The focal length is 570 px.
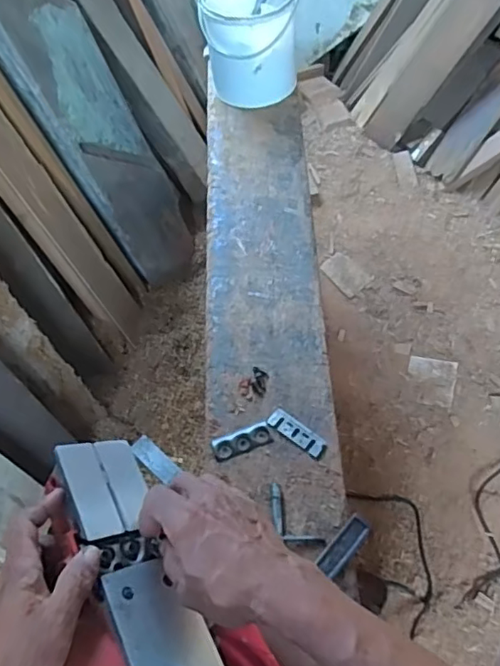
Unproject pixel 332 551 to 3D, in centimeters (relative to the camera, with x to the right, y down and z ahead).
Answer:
(9.6, 25.3, 66.4)

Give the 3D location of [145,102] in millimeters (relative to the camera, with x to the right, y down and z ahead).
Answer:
(-276, -610, 1486)

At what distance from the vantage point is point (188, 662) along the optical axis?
439 millimetres

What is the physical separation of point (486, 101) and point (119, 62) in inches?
41.77

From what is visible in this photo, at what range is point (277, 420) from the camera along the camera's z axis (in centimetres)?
76.5

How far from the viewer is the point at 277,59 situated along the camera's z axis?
107.9 centimetres

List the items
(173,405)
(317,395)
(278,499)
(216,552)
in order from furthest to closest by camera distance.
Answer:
(173,405), (317,395), (278,499), (216,552)

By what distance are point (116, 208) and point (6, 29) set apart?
0.431m

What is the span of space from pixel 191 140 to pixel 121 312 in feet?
1.761

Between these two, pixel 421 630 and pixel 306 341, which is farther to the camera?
pixel 421 630

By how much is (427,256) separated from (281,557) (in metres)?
1.382

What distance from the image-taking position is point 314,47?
1963 millimetres

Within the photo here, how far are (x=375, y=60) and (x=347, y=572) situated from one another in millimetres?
1711

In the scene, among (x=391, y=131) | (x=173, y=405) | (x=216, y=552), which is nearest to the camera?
(x=216, y=552)

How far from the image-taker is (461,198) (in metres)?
1.743

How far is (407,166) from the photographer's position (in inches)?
70.48

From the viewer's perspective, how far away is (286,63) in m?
1.094

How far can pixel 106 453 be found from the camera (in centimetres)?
52.9

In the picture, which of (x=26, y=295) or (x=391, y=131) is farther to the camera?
(x=391, y=131)

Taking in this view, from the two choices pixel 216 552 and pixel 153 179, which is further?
pixel 153 179

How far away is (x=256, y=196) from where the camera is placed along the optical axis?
100.5 centimetres

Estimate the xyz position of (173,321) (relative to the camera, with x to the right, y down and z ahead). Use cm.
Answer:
(-20.0, -3.1, 147.4)

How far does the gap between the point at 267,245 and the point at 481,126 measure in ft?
3.570
